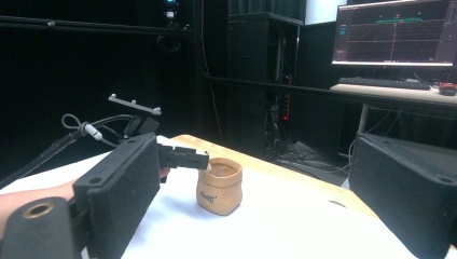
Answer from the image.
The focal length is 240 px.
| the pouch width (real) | 75 mm |
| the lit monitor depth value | 1304 mm |
